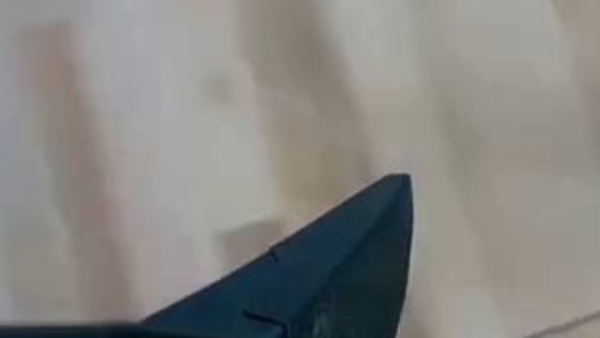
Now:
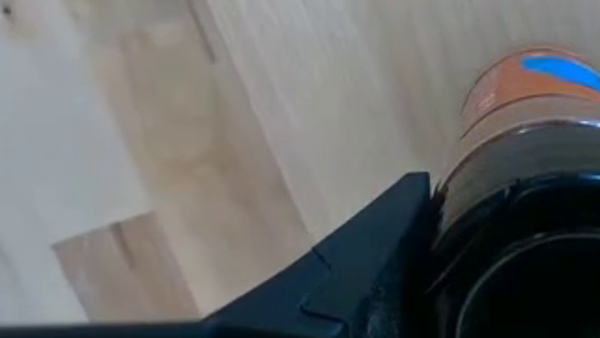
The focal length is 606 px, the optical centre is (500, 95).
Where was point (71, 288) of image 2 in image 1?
[224, 263]
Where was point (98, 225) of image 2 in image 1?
[243, 222]
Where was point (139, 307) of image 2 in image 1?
hidden
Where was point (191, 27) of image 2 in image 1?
[322, 104]
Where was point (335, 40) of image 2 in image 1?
[416, 110]
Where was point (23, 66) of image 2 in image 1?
[219, 122]
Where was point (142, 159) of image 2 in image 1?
[282, 182]
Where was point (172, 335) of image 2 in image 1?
on the gripper
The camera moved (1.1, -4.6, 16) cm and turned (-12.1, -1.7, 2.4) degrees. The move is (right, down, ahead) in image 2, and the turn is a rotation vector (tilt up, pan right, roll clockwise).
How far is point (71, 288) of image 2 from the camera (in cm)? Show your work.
Same point in image 1: (224, 263)
Lens distortion: too large to triangulate
Estimated depth ≈ 23.8 cm
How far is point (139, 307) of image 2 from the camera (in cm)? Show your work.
Same point in image 1: hidden, so can't triangulate
Estimated depth ≈ 24.0 cm
